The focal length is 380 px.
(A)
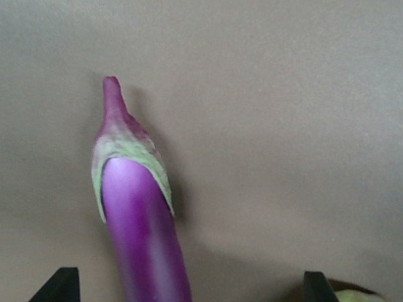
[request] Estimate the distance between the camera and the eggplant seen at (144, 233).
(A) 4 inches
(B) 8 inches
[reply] (B)
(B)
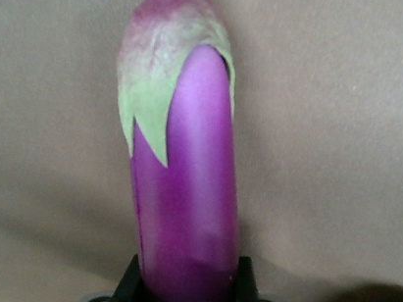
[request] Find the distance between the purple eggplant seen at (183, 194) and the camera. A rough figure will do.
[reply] 4 inches
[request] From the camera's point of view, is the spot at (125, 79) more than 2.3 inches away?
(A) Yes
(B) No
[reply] (A)
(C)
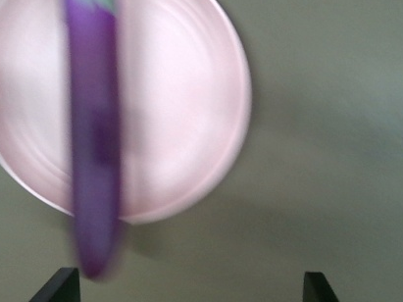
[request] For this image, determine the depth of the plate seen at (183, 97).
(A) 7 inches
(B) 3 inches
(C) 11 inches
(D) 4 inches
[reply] (C)
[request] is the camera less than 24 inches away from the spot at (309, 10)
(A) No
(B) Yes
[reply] (B)
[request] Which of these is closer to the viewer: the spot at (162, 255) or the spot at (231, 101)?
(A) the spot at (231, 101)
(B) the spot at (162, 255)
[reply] (A)
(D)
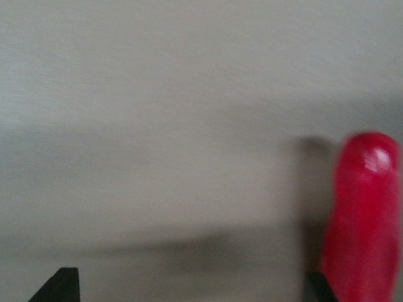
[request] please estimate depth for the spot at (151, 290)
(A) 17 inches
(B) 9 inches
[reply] (B)
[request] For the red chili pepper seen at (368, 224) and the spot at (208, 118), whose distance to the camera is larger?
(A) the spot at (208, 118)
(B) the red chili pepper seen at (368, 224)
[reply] (A)
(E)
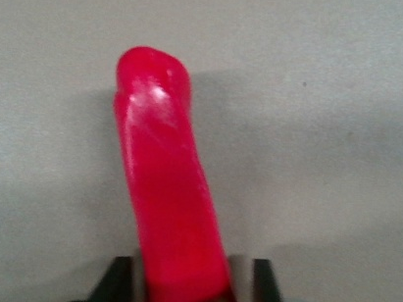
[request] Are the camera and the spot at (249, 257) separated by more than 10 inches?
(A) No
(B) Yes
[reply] (A)
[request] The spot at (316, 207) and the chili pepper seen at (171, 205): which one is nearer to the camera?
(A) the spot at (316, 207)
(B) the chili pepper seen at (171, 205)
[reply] (B)
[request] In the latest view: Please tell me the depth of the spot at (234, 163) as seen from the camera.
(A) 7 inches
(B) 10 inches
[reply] (A)
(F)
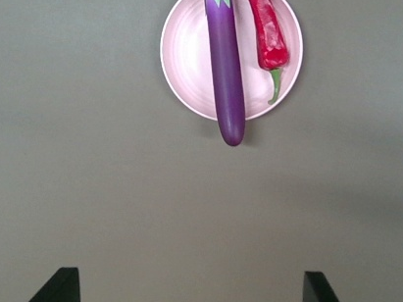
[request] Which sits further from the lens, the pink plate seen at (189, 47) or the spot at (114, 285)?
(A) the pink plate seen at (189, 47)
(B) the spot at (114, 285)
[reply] (B)
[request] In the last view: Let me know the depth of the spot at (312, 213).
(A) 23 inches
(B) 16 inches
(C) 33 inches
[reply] (A)
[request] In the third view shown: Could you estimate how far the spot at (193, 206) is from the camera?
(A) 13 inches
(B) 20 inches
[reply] (A)
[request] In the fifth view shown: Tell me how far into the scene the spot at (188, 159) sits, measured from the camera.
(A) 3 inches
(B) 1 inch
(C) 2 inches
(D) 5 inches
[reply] (D)
